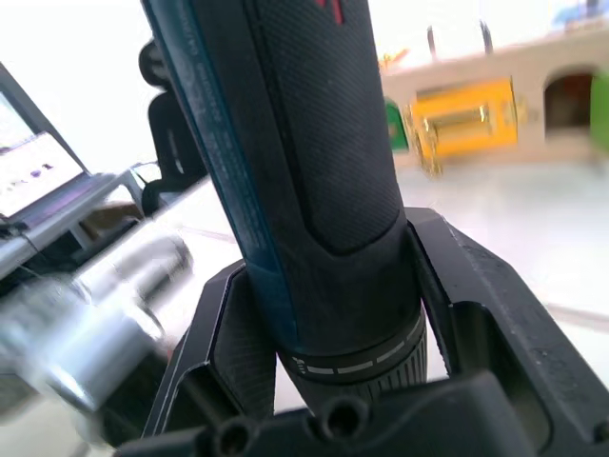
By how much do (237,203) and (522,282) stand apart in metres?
0.050

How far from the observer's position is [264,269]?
7.1cm

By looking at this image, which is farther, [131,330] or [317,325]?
[131,330]

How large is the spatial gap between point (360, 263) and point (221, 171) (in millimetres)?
29

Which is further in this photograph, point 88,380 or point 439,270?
point 88,380

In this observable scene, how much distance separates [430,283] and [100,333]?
0.382 feet

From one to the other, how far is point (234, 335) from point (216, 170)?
3.1 cm

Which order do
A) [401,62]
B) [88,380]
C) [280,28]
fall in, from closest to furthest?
[280,28], [88,380], [401,62]

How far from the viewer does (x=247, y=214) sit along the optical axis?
6.5 centimetres

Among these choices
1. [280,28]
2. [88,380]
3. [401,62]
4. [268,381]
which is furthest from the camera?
[401,62]

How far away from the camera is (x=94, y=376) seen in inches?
4.94

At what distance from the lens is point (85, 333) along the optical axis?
0.127 m

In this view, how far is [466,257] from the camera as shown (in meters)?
0.065

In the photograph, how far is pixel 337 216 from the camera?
0.064 m

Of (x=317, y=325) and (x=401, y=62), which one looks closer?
(x=317, y=325)

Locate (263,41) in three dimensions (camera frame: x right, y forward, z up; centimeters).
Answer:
(-0.6, 5.4, 2.7)

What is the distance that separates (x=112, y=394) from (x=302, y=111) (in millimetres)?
125

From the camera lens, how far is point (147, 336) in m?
0.138

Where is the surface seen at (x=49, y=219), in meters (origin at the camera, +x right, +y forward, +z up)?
(-0.784, 1.130, 0.016)

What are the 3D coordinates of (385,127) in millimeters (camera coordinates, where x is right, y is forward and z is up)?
(15, 68, 18)

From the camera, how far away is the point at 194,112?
6.1 cm

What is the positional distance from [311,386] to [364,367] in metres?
0.014

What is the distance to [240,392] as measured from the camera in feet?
0.212
